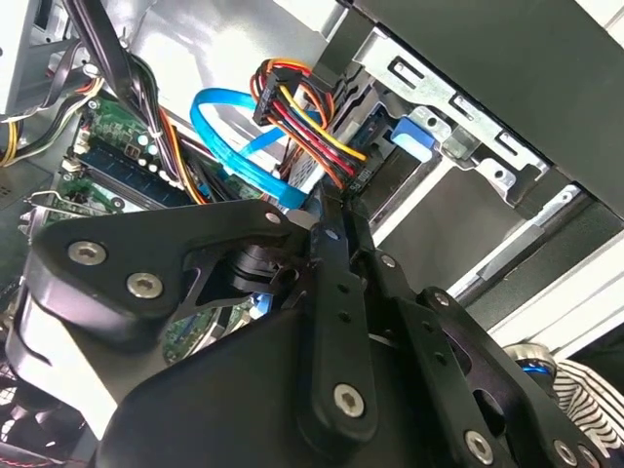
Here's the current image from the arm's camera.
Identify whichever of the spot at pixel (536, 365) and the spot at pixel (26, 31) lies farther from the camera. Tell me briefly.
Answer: I think the spot at pixel (536, 365).
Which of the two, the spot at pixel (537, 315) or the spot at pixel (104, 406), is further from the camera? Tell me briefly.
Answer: The farther one is the spot at pixel (537, 315).
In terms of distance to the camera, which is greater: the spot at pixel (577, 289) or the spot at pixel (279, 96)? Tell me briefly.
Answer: The spot at pixel (577, 289), it's more distant.
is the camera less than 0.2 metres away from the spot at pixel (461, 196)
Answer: No
